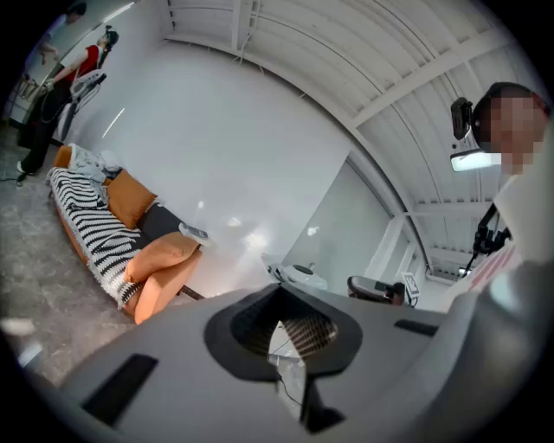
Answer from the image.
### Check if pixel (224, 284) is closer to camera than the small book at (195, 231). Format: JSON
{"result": false}

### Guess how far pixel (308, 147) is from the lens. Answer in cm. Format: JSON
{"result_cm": 120.1}

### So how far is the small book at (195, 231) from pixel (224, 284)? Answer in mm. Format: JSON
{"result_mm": 530}

